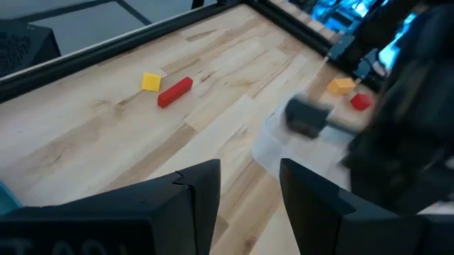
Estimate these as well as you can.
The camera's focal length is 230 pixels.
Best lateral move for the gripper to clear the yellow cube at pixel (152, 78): right.
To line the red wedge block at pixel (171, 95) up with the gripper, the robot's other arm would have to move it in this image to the right.
